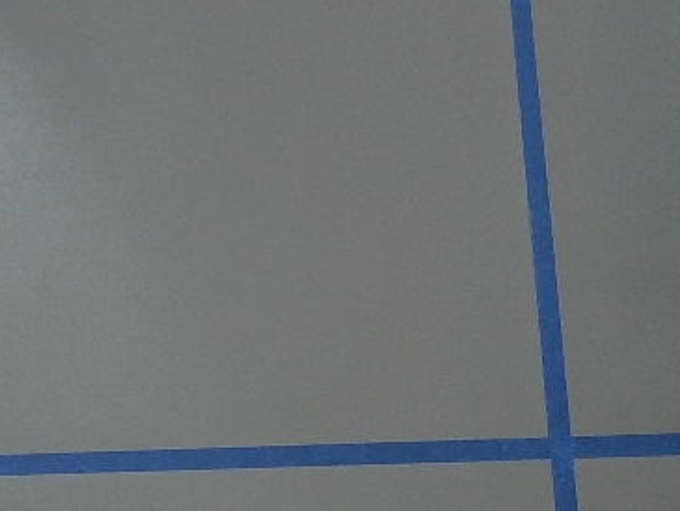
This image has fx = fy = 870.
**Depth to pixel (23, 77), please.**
I'd estimate 460 mm.

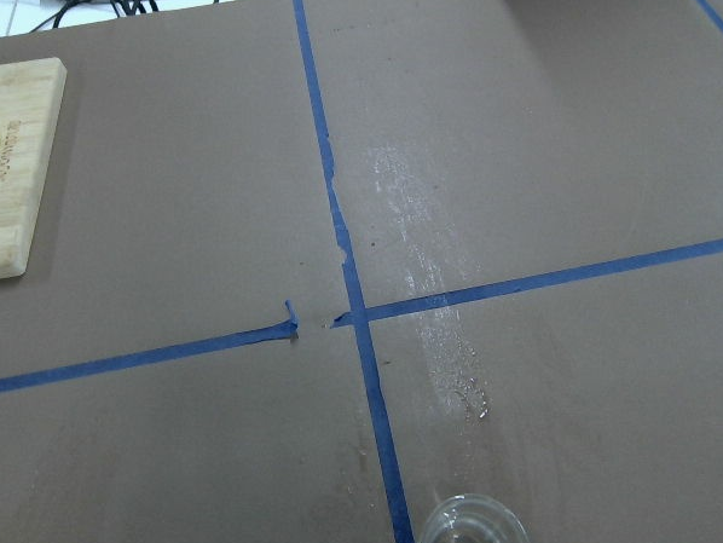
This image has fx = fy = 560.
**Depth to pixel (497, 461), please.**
I'd estimate 322 mm.

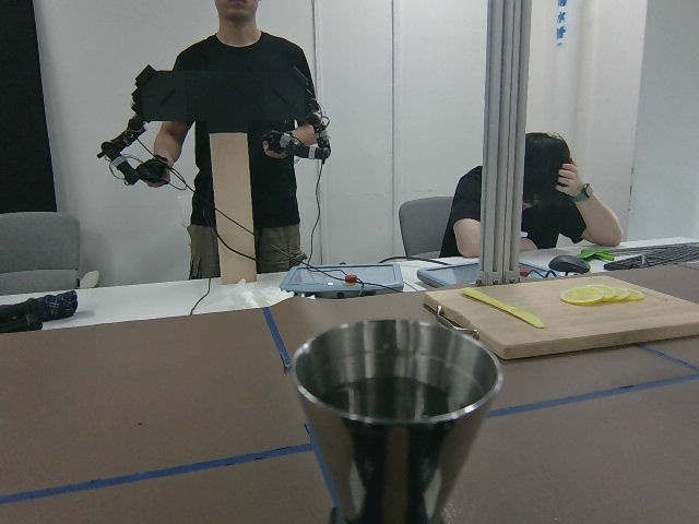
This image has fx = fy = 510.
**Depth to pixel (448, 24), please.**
I'd estimate 2741 mm.

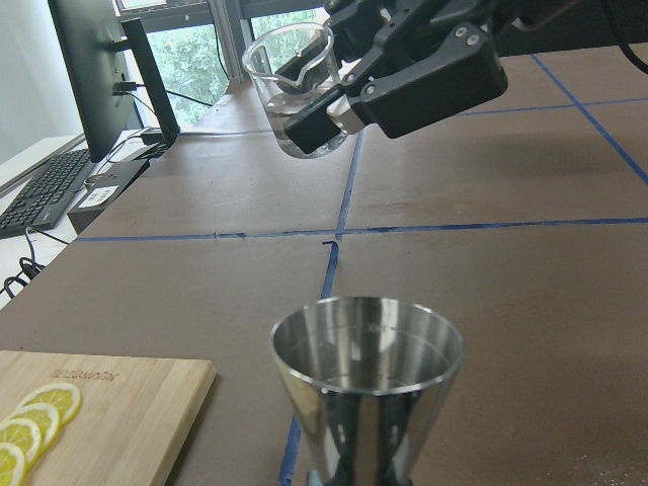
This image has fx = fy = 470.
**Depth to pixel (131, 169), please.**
I'd estimate 1000 mm.

